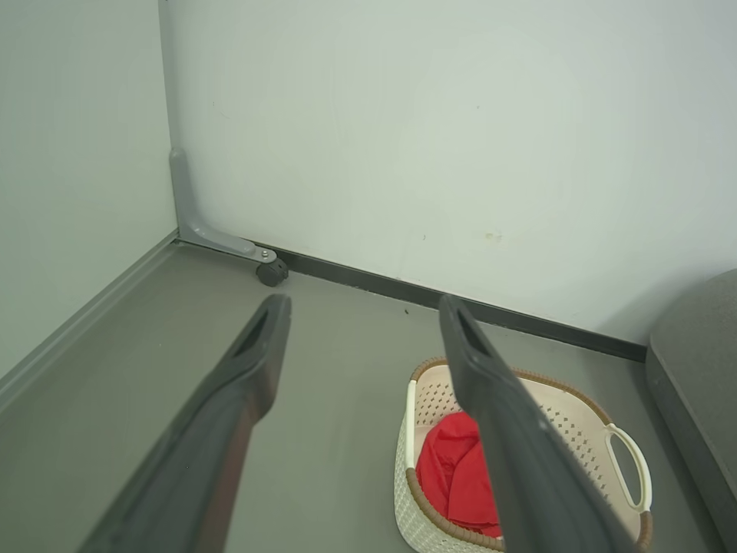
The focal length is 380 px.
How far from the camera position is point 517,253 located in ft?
2.389

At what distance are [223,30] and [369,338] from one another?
0.577 metres

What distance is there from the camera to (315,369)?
0.635 metres

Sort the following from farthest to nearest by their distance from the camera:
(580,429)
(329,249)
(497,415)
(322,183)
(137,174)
(329,249), (322,183), (137,174), (580,429), (497,415)

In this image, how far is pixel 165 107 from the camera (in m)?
0.615

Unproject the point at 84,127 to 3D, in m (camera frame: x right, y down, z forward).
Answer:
(-0.367, -0.194, 0.463)

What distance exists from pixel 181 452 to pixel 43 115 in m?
0.527

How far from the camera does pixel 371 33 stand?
1.835 feet

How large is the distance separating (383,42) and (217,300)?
1.732 feet

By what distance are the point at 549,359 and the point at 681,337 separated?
23.0 cm

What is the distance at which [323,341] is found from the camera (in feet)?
2.248

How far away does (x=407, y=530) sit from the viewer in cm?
42.4

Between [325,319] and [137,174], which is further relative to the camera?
[325,319]

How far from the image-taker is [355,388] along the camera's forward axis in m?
0.620

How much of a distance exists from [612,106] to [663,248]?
11.50 inches

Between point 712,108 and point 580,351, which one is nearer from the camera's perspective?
point 712,108

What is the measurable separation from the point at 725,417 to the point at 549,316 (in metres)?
0.332

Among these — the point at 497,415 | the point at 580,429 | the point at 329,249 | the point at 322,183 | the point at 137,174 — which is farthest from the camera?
the point at 329,249

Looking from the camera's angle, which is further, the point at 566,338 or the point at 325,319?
the point at 566,338

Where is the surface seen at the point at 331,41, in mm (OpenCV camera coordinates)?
(-56, -360, 573)

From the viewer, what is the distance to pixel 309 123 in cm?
64.6

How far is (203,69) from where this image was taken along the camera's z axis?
2.028 ft

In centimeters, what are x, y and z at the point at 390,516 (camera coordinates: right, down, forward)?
(3.0, 32.1, 47.4)
